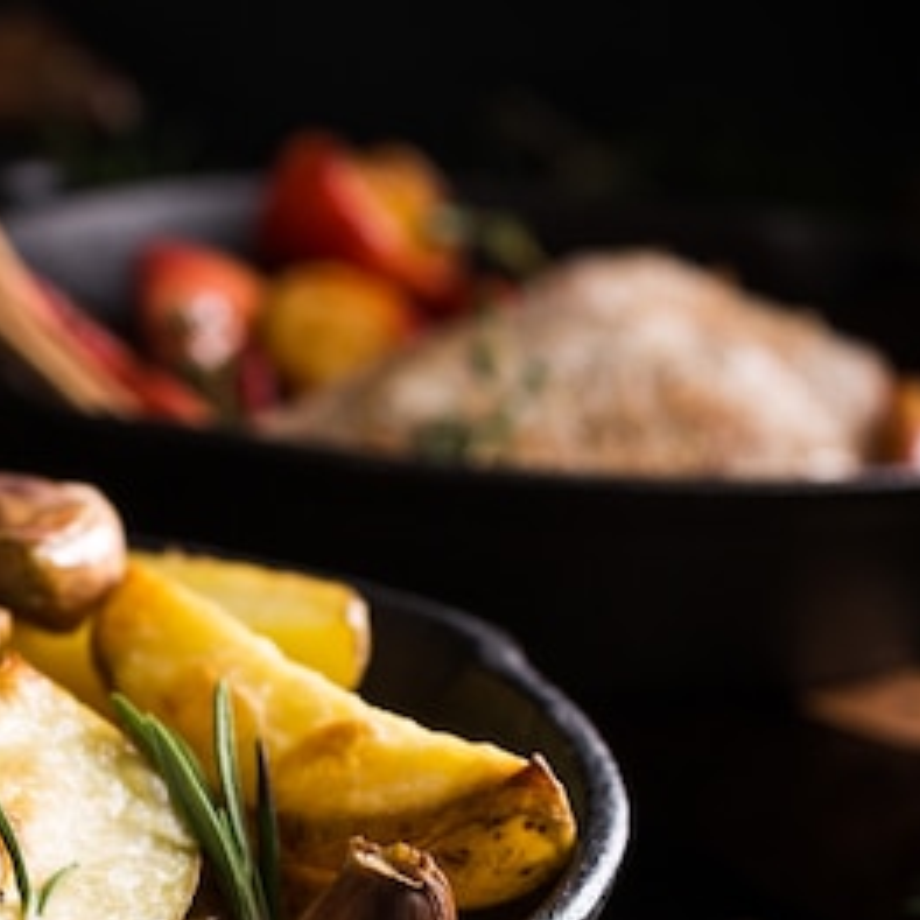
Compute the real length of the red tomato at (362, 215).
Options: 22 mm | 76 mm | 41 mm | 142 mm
41 mm
